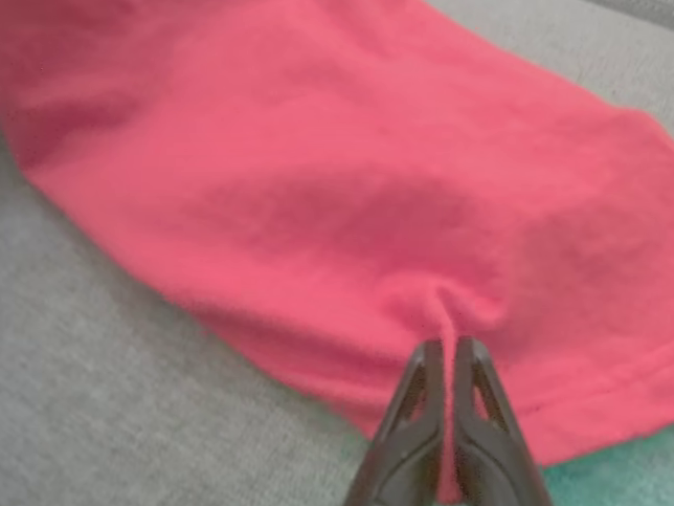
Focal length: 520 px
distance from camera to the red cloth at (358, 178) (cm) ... 12.4
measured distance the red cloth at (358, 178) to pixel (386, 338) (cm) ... 3.9
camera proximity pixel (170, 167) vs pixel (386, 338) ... pixel (386, 338)
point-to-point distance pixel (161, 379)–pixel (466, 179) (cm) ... 8.2
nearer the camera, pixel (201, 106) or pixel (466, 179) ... pixel (466, 179)
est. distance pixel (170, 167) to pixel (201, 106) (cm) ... 2.3
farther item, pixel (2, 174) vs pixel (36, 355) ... pixel (2, 174)
